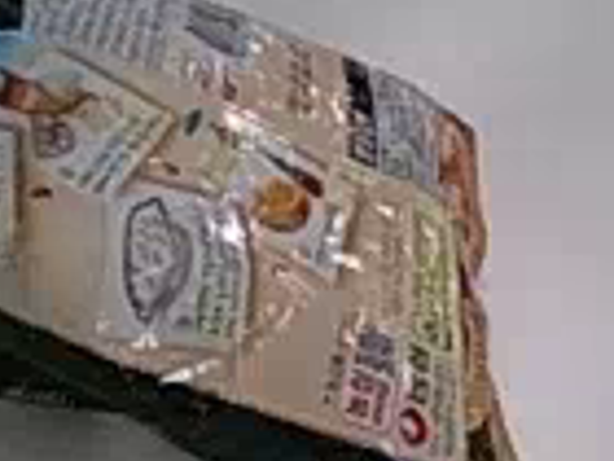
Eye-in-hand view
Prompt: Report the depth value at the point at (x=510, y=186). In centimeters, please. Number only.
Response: 37.6

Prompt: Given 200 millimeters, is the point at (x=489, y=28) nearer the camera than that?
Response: No.

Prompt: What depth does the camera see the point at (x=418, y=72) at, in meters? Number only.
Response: 0.405

